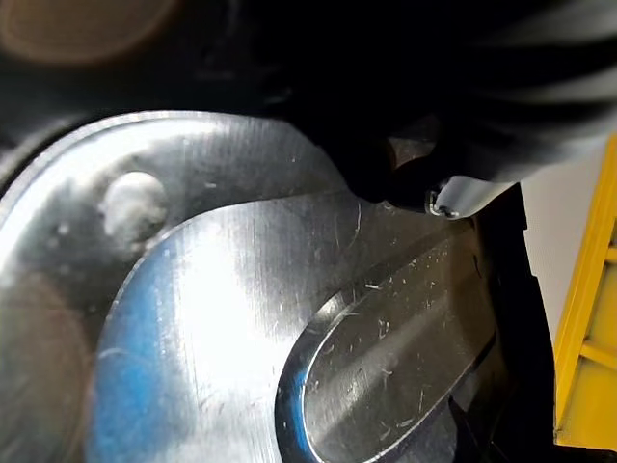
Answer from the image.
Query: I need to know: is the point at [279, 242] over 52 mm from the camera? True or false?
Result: True
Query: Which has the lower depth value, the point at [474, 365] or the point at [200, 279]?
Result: point at [200, 279]
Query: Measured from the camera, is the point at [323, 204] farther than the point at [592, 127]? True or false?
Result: True
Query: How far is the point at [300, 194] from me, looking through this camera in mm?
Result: 81
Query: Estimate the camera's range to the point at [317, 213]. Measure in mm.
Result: 87
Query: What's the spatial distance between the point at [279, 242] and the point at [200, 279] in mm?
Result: 29
